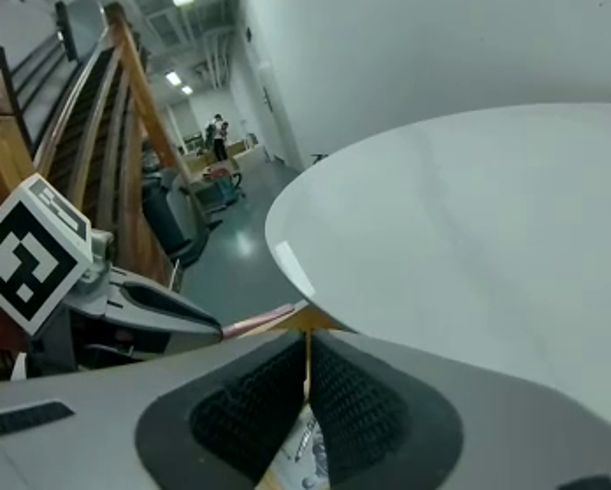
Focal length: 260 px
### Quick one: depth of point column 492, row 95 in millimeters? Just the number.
524

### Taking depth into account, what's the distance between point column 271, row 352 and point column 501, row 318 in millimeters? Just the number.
114

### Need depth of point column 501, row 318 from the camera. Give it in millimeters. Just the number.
119

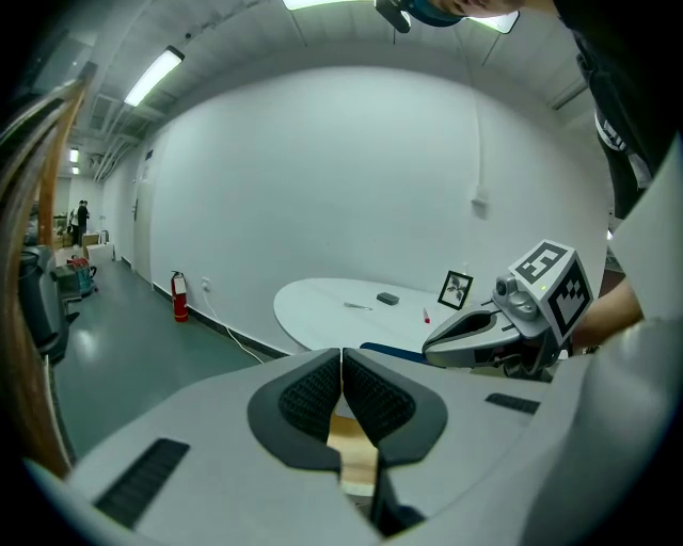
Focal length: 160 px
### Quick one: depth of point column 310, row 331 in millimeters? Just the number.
321

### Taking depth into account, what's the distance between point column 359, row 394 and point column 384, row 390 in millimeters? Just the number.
29

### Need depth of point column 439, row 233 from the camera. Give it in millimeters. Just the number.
769

